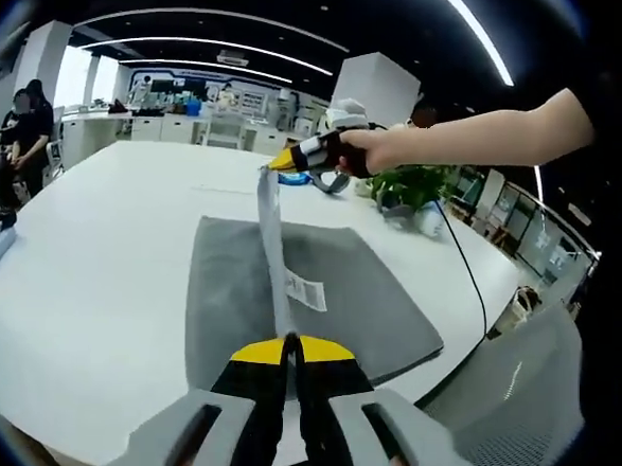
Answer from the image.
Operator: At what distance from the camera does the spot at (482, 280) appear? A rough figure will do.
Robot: 604 mm
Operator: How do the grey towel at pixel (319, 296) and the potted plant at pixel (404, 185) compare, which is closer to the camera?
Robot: the grey towel
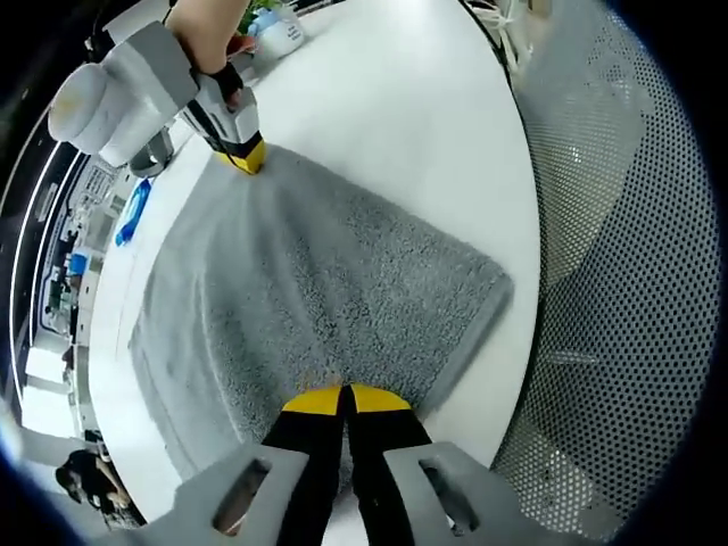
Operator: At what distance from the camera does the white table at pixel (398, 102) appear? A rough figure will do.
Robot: 176 mm
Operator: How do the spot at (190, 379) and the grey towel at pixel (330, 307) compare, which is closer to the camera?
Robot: the grey towel at pixel (330, 307)
